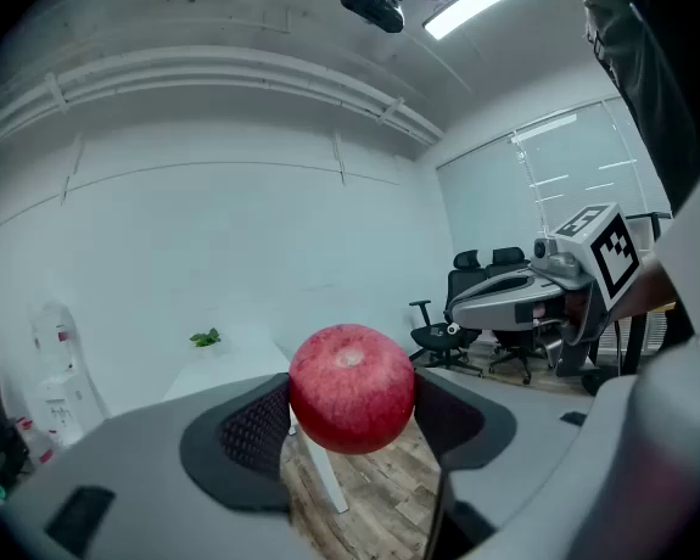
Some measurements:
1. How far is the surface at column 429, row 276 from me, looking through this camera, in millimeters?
approximately 2266 mm
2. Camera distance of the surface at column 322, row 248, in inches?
approximately 59.2 in
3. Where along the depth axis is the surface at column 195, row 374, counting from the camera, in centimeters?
approximately 72.9 cm
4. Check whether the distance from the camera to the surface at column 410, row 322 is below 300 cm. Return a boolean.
true
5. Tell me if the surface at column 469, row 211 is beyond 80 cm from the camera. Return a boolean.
true
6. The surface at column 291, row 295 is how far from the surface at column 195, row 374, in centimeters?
approximately 81.4 cm
